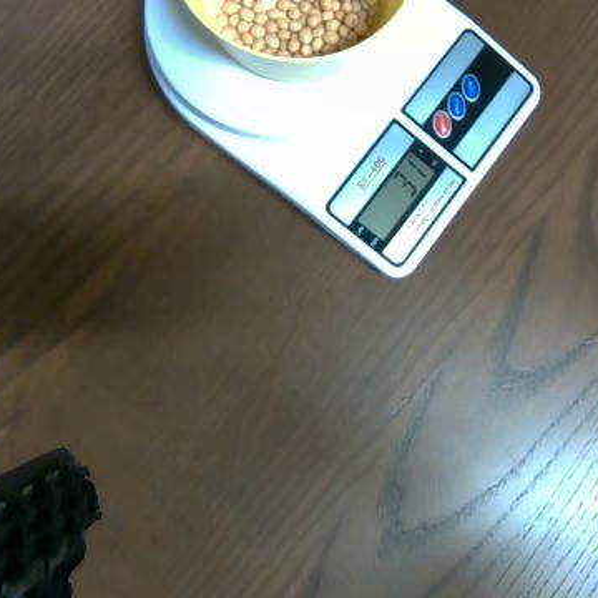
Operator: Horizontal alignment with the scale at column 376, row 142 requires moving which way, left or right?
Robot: From what I can see, right.
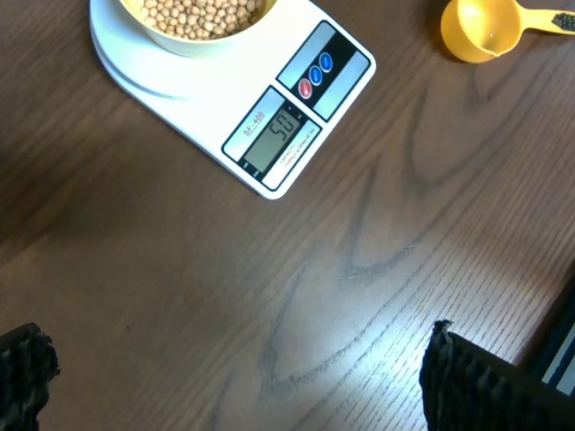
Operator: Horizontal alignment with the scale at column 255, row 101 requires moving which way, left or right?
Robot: From what I can see, right.
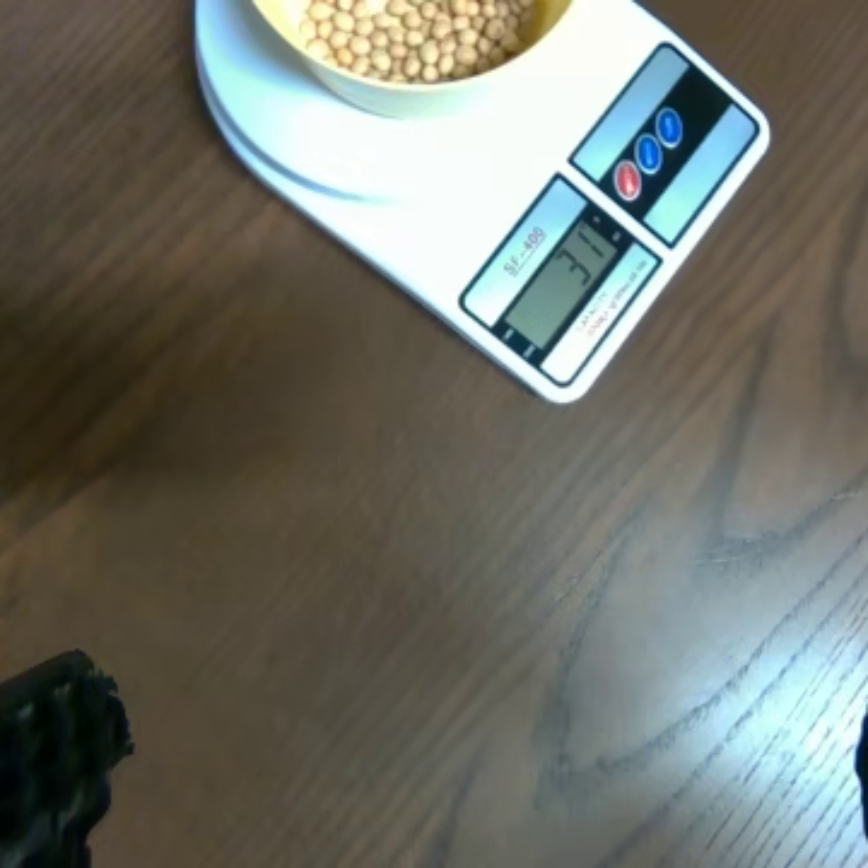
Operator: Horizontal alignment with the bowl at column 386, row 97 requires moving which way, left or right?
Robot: From what I can see, left.
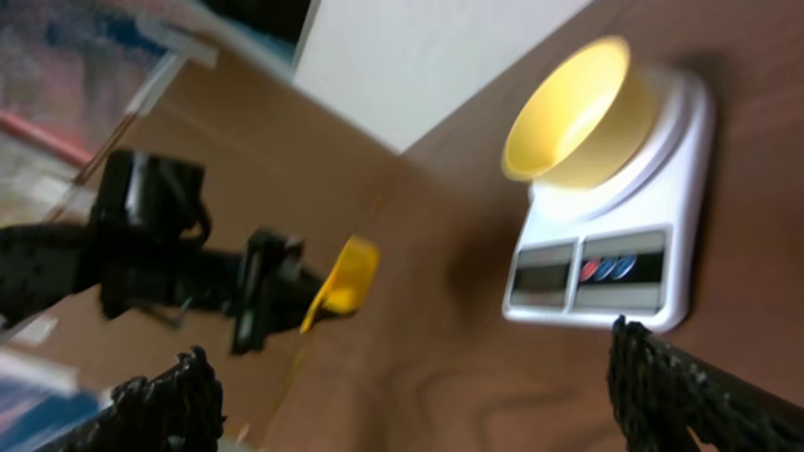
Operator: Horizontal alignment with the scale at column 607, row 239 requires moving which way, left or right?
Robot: From what I can see, right.
